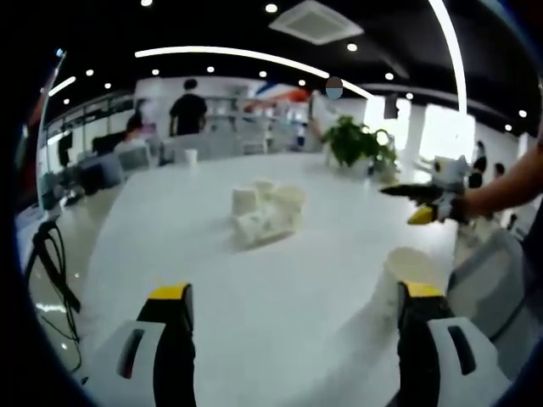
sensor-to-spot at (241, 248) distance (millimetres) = 319
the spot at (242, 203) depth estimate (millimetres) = 357
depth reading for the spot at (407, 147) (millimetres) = 4132
